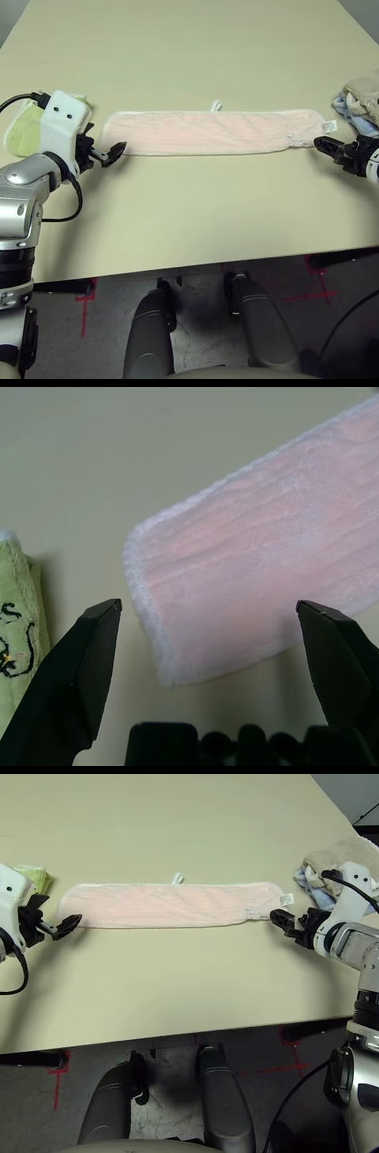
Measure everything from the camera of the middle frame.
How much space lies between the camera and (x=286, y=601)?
174 mm

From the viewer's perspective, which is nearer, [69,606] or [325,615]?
[325,615]

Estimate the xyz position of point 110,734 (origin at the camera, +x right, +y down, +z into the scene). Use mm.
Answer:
(-41, 82, 159)

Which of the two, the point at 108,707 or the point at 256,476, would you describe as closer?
the point at 108,707

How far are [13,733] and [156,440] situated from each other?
268 mm

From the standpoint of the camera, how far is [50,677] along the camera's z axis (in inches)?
2.97

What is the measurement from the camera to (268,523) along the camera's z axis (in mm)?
204

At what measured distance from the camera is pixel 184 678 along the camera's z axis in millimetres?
165

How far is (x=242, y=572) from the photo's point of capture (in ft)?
0.625

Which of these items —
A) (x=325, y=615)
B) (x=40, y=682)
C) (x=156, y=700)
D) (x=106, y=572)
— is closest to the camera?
(x=40, y=682)

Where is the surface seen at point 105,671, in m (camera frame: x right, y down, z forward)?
(-0.028, 0.032, 0.102)

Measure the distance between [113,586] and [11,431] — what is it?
0.917 ft

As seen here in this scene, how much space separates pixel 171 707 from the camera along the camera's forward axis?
0.523 ft

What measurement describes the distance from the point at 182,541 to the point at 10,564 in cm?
10.7

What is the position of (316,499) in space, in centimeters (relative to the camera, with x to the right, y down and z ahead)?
(7.9, -4.8, 19.6)

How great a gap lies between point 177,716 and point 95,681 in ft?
0.262

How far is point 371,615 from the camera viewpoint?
6.27 inches

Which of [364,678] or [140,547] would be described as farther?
[140,547]

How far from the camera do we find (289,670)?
0.511 feet

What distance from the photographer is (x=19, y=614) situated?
17.0 cm

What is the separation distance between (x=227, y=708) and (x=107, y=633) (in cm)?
8.1

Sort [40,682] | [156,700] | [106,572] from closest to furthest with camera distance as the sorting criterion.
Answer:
1. [40,682]
2. [156,700]
3. [106,572]

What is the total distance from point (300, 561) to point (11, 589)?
16.7 centimetres
